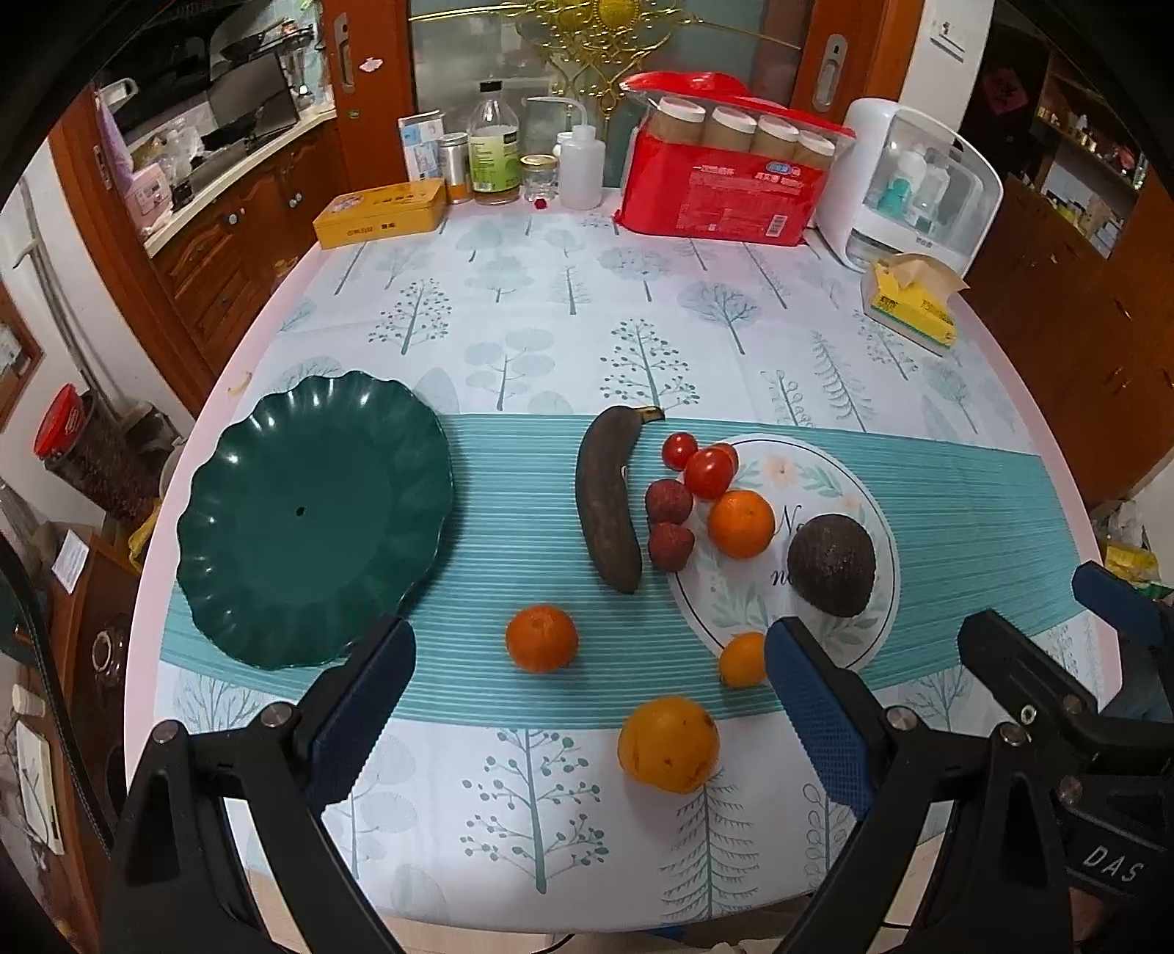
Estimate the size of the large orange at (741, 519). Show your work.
Physical size: about 4.4 cm
Endpoints: (741, 489), (741, 558)
Apparent size = 558 - 489 = 69 px
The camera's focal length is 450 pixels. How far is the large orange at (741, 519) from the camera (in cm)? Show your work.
Depth = focal length * physical size / apparent size = 450 * 4.4 / 69 = 28.7 cm
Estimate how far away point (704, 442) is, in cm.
34.5
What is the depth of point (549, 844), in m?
0.200
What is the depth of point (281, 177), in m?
1.102
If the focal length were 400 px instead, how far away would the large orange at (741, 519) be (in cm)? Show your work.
Depth = focal length * physical size / apparent size = 400 * 4.4 / 69 = 25.5 cm
